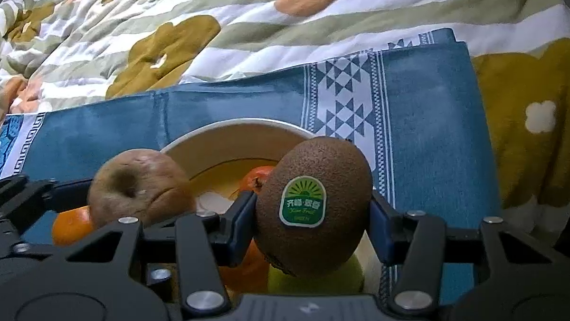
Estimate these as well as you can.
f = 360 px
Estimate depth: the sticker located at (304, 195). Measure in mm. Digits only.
123
